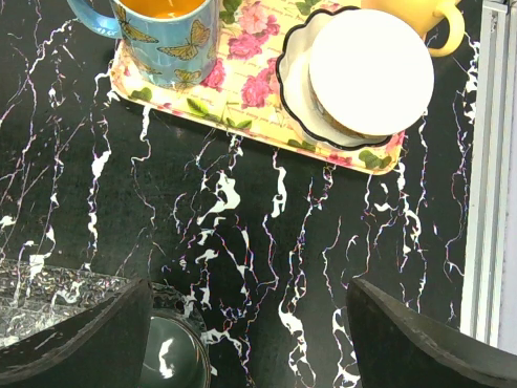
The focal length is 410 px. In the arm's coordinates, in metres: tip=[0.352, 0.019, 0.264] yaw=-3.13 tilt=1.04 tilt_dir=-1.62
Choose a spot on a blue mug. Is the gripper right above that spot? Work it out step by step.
Blue mug: pixel (175, 48)
Going straight down, the gripper lands at: (224, 300)
Gap right in the picture ≈ -0.045 m
Gap up in the picture ≈ 0.200 m
Picture right, in the arm's axes = (cos(yaw), sin(yaw)) = (cos(-3.13), sin(-3.13)) = (-1.000, -0.012)
Picture up, in the arm's axes = (-sin(yaw), cos(yaw)) = (0.012, -1.000)
Move = gap right × picture right + gap up × picture up = -0.045 × (-1.000, -0.012) + 0.200 × (0.012, -1.000) = (0.047, -0.199) m
Goal = tip + move = (0.352, 0.019) + (0.047, -0.199) = (0.399, -0.180) m
Length of the move = √(0.047² + (-0.199)²) = 0.204 m
Lined up (within 0.02 m)? 0.204 ≥ 0.02, so no
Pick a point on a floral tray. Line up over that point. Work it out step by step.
Floral tray: pixel (236, 101)
Going straight down, the gripper lands at: (224, 300)
Gap right in the picture ≈ 0.009 m
Gap up in the picture ≈ 0.199 m
Picture right, in the arm's axes = (cos(yaw), sin(yaw)) = (cos(-3.13), sin(-3.13)) = (-1.000, -0.012)
Picture up, in the arm's axes = (-sin(yaw), cos(yaw)) = (0.012, -1.000)
Move = gap right × picture right + gap up × picture up = 0.009 × (-1.000, -0.012) + 0.199 × (0.012, -1.000) = (-0.007, -0.199) m
Goal = tip + move = (0.352, 0.019) + (-0.007, -0.199) = (0.345, -0.180) m
Length of the move = √((-0.007)² + (-0.199)²) = 0.199 m
Already lined up (within 0.02 m)? 0.199 ≥ 0.02, so no
